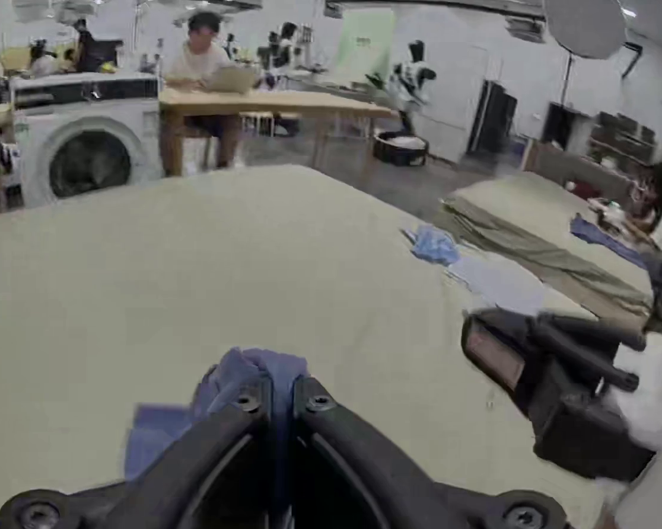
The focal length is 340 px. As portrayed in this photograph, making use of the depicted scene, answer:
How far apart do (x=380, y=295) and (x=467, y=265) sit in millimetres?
276

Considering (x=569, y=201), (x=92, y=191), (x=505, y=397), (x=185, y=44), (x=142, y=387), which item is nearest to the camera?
(x=142, y=387)

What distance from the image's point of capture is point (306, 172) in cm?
114.3

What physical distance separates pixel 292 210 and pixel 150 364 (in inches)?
21.89

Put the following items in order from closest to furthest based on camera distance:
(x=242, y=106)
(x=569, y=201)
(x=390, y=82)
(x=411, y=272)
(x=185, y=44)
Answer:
(x=411, y=272) → (x=242, y=106) → (x=185, y=44) → (x=569, y=201) → (x=390, y=82)

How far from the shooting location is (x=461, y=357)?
1.596ft

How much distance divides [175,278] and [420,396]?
0.409 metres

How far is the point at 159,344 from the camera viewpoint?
0.387 meters

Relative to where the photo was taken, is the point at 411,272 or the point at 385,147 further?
the point at 385,147

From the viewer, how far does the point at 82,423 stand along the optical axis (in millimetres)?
262

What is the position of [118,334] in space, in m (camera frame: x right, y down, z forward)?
(-0.275, 0.099, 0.380)

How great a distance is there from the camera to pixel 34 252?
1.519 feet

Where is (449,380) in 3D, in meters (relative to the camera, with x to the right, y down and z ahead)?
(0.167, 0.162, 0.441)

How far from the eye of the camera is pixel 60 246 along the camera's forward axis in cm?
50.2

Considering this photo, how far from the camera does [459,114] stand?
4279 millimetres

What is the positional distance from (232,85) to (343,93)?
329.8 centimetres

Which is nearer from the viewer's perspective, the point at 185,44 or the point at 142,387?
the point at 142,387

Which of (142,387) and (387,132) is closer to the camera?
(142,387)

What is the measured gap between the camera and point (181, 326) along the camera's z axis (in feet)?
1.397

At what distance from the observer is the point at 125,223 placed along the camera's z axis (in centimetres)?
62.6

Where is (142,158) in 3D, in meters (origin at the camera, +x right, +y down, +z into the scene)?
(-0.765, -0.431, 1.187)

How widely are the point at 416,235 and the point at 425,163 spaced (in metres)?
3.740

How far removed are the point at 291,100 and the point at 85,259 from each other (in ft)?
5.129
